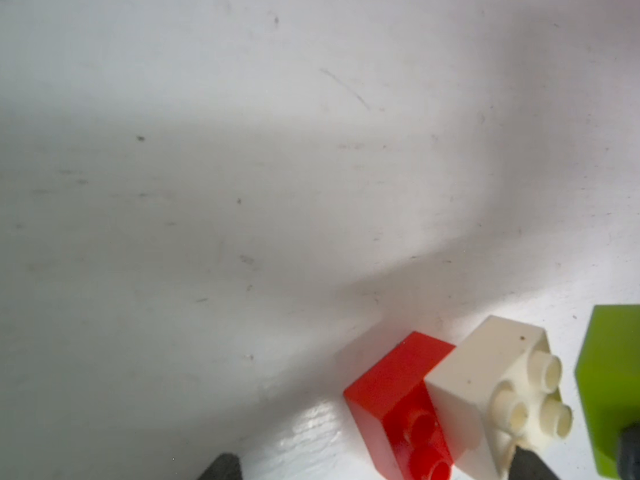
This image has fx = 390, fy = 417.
Determine the physical width of the white square plastic brick at [493, 386]. In centimeters, please. No need to be exact. Answer in a sentence. Answer: Side to side, the width of the white square plastic brick at [493, 386] is about 4 centimeters.
please estimate depth for the lego at [389, 403]
In centimeters, please. No need to be exact. Answer in a sentence. Answer: The lego at [389, 403] has a depth from the camera of 10 centimeters.
How far away from the viewer does the white square plastic brick at [493, 386] sit in centimeters? No need to be exact. Answer in a sentence. Answer: In camera coordinates, the white square plastic brick at [493, 386] has a depth of 9 centimeters.
